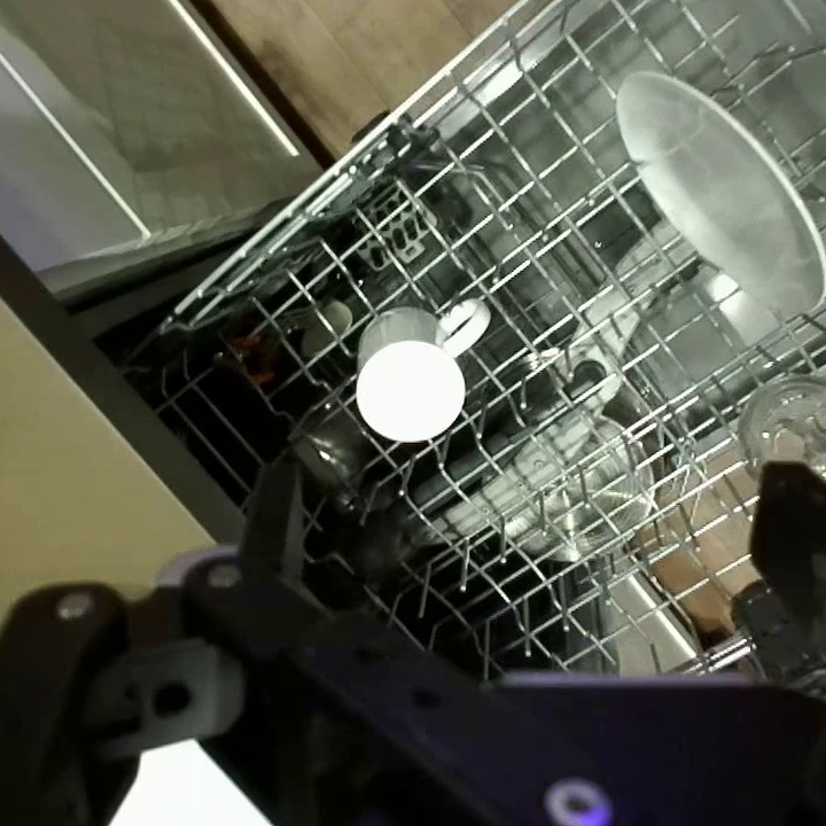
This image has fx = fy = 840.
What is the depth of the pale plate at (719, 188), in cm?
54.9
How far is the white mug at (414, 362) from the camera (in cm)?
67.5
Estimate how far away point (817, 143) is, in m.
0.648
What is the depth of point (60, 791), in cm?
8.1
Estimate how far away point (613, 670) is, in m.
0.823
